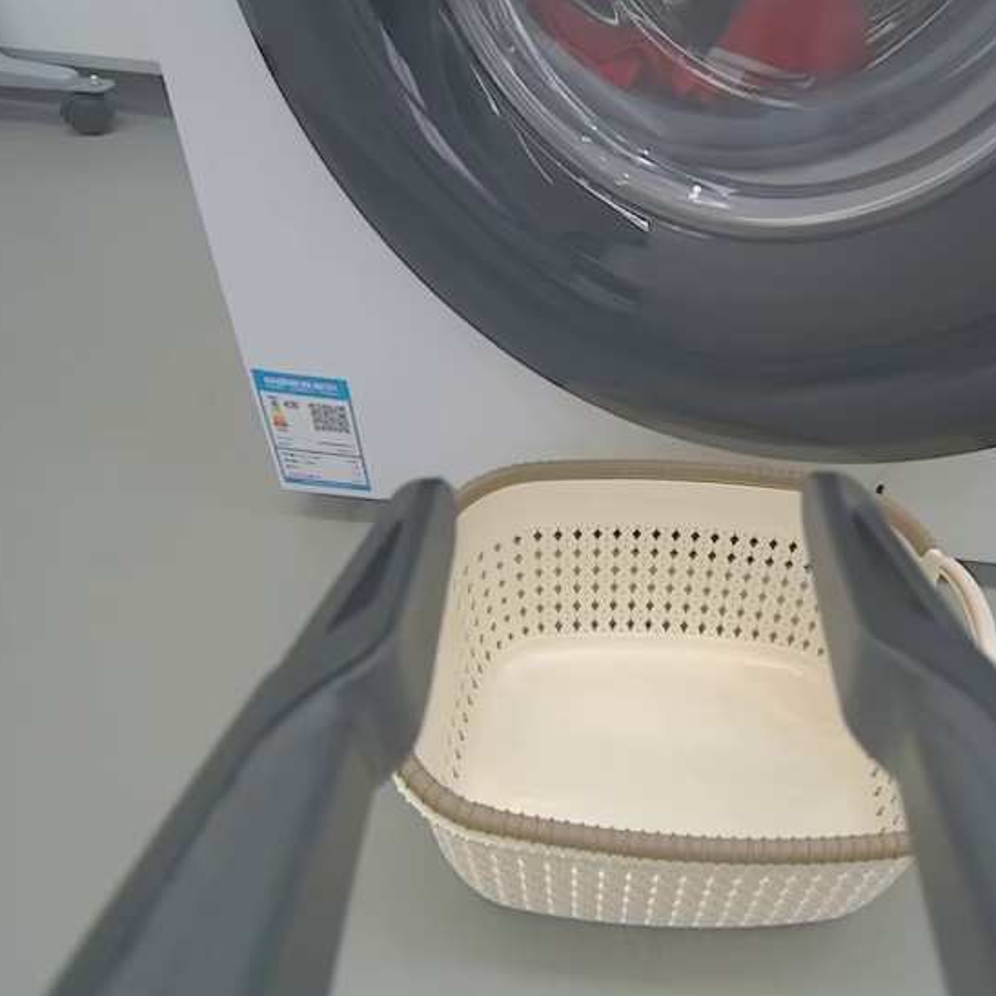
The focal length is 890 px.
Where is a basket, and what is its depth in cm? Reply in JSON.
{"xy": [641, 783], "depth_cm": 49.7}
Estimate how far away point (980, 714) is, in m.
0.079
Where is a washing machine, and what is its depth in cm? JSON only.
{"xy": [811, 68], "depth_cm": 46.5}
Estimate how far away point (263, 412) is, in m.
0.574
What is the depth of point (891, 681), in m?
0.087
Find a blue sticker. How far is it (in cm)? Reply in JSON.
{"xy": [301, 401], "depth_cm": 56.4}
